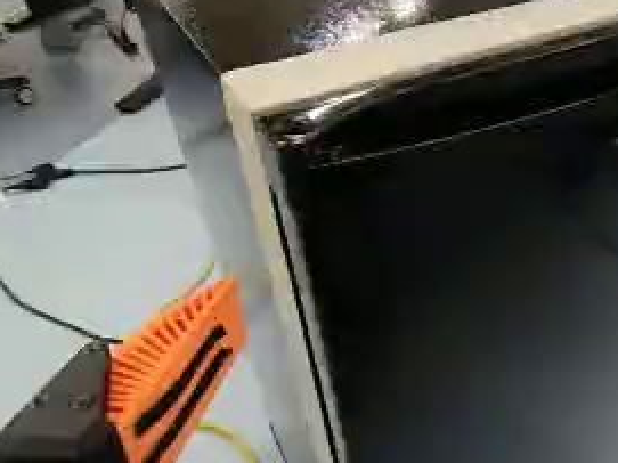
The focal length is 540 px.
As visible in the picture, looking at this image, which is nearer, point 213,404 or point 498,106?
point 498,106

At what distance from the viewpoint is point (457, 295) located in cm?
32.5

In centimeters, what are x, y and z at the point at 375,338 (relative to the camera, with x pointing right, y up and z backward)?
(3.8, -6.0, -31.6)

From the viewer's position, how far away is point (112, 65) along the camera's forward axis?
2.502 metres

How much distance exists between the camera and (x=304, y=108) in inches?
9.85

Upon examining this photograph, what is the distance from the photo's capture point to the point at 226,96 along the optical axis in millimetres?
287

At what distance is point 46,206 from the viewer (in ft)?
5.565

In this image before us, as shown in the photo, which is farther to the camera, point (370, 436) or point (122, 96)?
point (122, 96)

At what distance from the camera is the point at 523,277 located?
34.4 centimetres

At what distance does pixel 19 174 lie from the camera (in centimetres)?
183.8

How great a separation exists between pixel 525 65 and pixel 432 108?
0.204 feet

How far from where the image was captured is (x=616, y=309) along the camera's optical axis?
434 millimetres

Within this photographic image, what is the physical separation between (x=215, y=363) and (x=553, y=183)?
0.726ft

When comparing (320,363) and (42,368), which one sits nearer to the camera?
(320,363)

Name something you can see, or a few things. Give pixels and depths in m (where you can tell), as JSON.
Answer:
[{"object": "door", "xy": [470, 356], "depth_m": 0.367}, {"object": "pale strip", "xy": [489, 30], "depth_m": 0.295}, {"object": "black fridge", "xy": [208, 119]}]

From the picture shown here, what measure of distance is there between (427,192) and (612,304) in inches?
10.32

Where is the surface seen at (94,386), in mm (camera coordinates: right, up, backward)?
(-46, -34, -145)

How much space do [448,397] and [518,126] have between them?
205 mm
